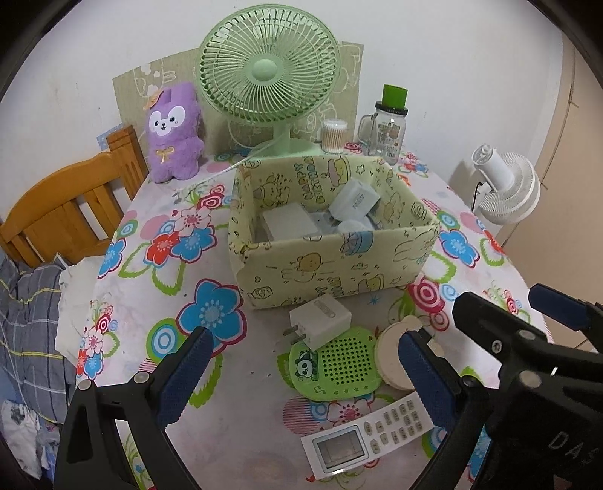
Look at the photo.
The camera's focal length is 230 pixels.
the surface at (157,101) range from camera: 32.6 centimeters.
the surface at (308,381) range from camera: 19.2 centimeters.
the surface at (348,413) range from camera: 17.8 centimeters.
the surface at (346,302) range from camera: 25.4 centimeters.
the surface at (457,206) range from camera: 39.1 centimeters.
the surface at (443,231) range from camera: 33.7 centimeters.
